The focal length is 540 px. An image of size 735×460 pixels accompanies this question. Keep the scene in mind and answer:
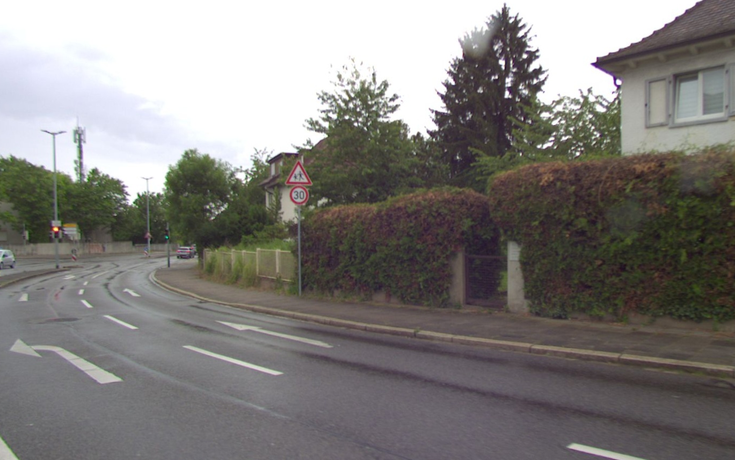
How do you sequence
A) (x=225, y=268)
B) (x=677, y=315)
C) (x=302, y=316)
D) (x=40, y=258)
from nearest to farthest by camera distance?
(x=677, y=315), (x=302, y=316), (x=225, y=268), (x=40, y=258)

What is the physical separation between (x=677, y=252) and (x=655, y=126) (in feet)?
24.7

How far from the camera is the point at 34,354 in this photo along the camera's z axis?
28.4 feet

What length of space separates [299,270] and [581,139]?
566 inches

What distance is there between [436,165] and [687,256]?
1411cm

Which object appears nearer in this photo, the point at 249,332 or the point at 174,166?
the point at 249,332

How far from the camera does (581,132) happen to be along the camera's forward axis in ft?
77.7

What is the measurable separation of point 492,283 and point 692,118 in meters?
7.15

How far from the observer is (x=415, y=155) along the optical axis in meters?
22.2

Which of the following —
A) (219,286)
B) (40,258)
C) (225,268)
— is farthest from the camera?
(40,258)

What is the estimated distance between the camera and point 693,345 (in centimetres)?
726

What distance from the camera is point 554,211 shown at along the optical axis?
31.4 feet

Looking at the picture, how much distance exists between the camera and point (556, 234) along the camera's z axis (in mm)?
9689

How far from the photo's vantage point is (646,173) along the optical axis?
8.27 metres

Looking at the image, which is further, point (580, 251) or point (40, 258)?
point (40, 258)

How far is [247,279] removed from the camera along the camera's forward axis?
72.2 ft

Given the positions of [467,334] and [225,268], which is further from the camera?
[225,268]

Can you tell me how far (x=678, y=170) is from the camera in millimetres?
7960

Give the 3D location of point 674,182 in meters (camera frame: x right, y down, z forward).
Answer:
(4.74, -0.71, 8.05)

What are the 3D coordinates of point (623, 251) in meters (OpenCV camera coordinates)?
(4.31, 0.34, 8.83)

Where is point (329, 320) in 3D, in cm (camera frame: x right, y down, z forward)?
(-83, 192, 1175)

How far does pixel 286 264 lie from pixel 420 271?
7603 millimetres

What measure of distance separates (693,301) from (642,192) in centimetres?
187
